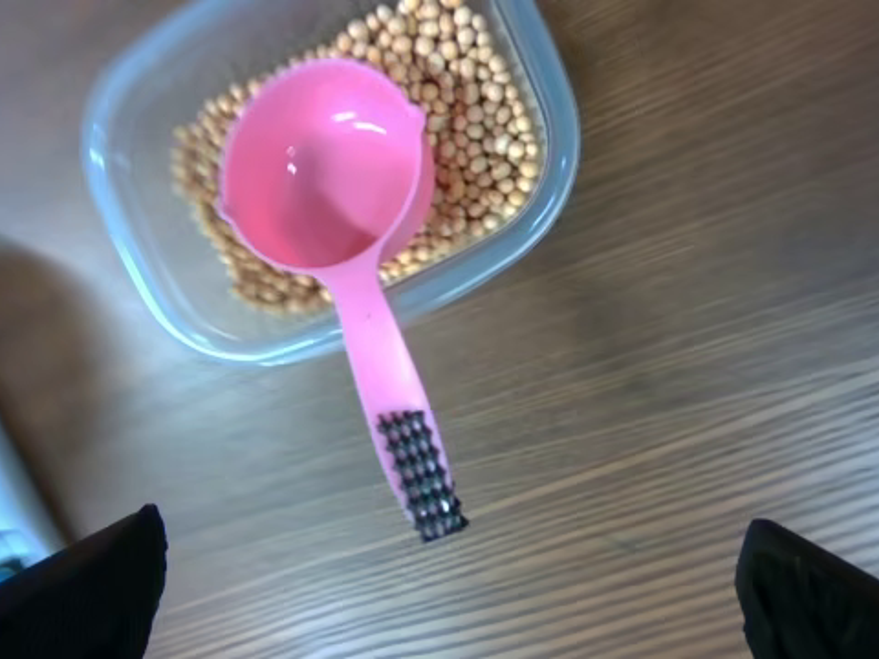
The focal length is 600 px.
Operator: The distance from the gripper fingertips to the pink scoop is what?
A) 50.4 centimetres
B) 28.4 centimetres
C) 9.0 centimetres
D) 16.0 centimetres
Robot: D
Operator: Quick one: in the hand's frame, is the bowl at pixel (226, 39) up or down from the tool line, and how far?
A) up by 7.7 centimetres
B) down by 7.7 centimetres
Robot: A
Operator: how far do I still have to push forward to be even with the bowl
A) 7.5 centimetres
B) 14.9 centimetres
Robot: B
Operator: lateral offset of the bowl from the end effector's fingertips.
A) right by 7.8 centimetres
B) left by 7.8 centimetres
Robot: B
